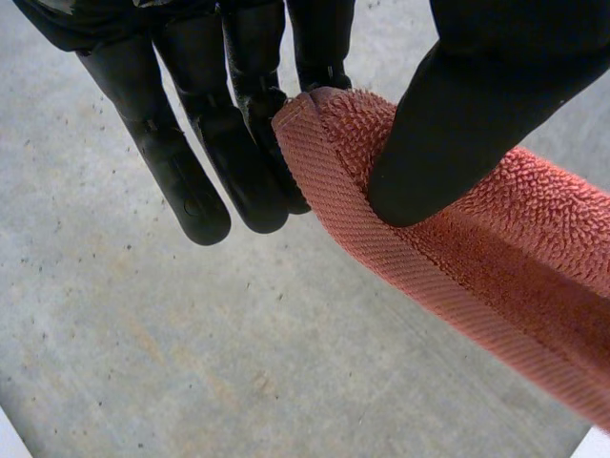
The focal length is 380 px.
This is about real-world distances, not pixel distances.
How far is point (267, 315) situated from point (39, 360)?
38.0cm

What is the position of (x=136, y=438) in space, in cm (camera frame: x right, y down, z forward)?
(-26.2, 32.0, 57.5)

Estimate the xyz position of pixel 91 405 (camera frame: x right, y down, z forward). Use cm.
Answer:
(-34.1, 27.6, 58.9)

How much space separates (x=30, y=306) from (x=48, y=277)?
5.5 cm

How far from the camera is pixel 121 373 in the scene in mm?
604

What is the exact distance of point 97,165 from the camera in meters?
0.725

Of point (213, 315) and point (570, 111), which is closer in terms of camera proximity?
point (213, 315)

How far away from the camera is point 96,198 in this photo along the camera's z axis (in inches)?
27.66

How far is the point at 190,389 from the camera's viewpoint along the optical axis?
1.962 ft

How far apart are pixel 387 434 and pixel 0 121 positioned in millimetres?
939

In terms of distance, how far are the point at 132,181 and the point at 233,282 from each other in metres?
0.284

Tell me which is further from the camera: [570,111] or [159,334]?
[570,111]

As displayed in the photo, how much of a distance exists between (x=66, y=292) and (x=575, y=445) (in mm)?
868

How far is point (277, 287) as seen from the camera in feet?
2.137

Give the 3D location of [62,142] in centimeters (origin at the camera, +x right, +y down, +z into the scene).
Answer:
(-48.6, -17.9, 74.1)

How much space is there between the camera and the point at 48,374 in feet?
1.980

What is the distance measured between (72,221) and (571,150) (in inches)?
38.48

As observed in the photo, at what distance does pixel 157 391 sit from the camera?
0.597 m

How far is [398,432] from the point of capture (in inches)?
22.85

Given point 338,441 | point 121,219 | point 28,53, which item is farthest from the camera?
point 28,53

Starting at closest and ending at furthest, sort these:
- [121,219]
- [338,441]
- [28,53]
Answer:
1. [338,441]
2. [121,219]
3. [28,53]

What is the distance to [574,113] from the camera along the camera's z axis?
2.538ft

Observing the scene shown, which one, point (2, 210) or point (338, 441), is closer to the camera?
point (338, 441)
